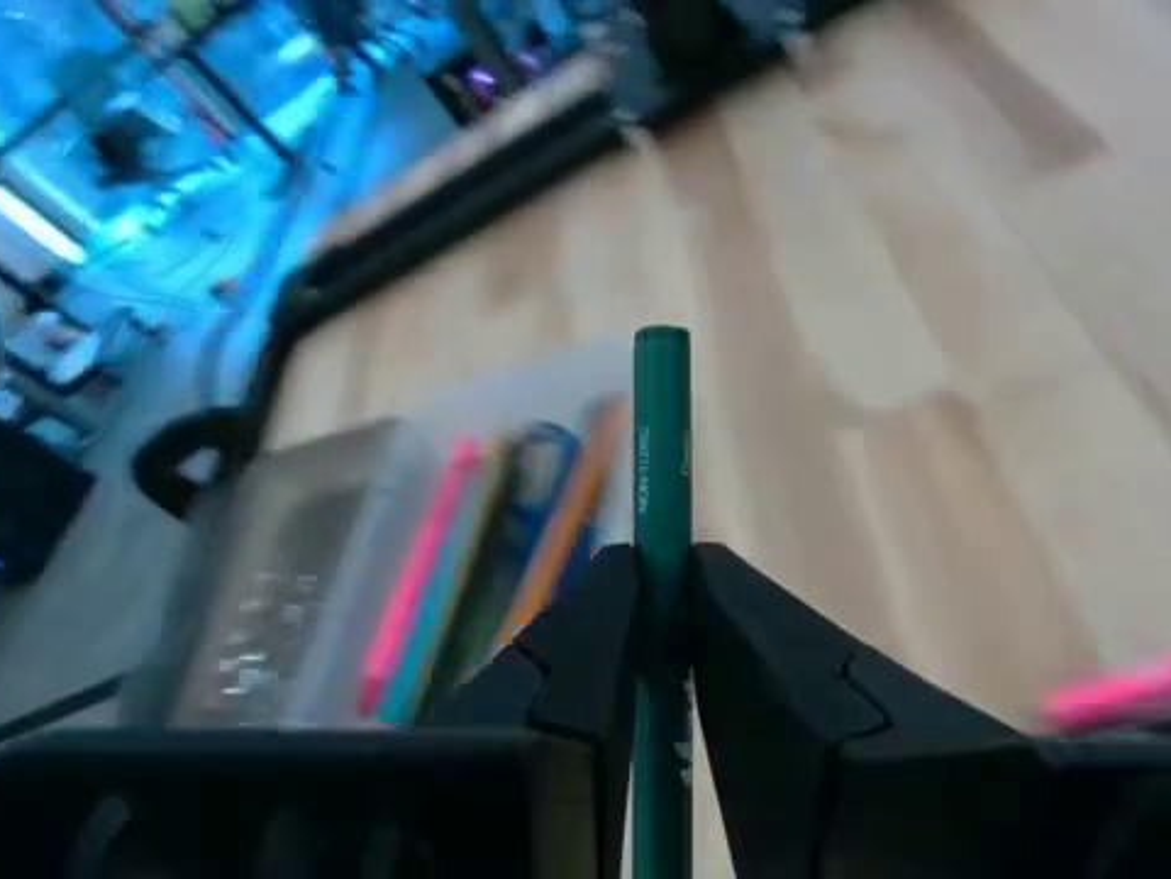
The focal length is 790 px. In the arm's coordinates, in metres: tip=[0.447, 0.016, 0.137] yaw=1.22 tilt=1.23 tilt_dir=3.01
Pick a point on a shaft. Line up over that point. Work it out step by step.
Shaft: pixel (659, 528)
Where the gripper would land: (669, 584)
Gap right in the image ≈ 0.006 m
Gap up in the image ≈ -0.002 m
Image right, in the arm's axes = (cos(yaw), sin(yaw)) = (cos(1.22), sin(1.22)) = (0.344, 0.939)
Image up, in the arm's axes = (-sin(yaw), cos(yaw)) = (-0.939, 0.344)
Move = gap right × image right + gap up × image up = 0.006 × (0.344, 0.939) + (-0.002) × (-0.939, 0.344) = (0.004, 0.005) m
Target = tip + move = (0.447, 0.016) + (0.004, 0.005) = (0.451, 0.021) m
Distance to move = √(0.004² + 0.005²) = 0.006 m
Lined up already (within 0.02 m)? 0.006 < 0.02, so yes
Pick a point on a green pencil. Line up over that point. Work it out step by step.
Green pencil: pixel (659, 418)
Where the gripper would land: (669, 584)
Gap right in the image ≈ 0.011 m
Gap up in the image ≈ 0.008 m
Image right, in the arm's axes = (cos(yaw), sin(yaw)) = (cos(1.22), sin(1.22)) = (0.344, 0.939)
Image up, in the arm's axes = (-sin(yaw), cos(yaw)) = (-0.939, 0.344)
Move = gap right × image right + gap up × image up = 0.011 × (0.344, 0.939) + 0.008 × (-0.939, 0.344) = (-0.004, 0.013) m
Target = tip + move = (0.447, 0.016) + (-0.004, 0.013) = (0.443, 0.029) m
Distance to move = √((-0.004)² + 0.013²) = 0.014 m
Lined up already (within 0.02 m)? 0.014 < 0.02, so yes
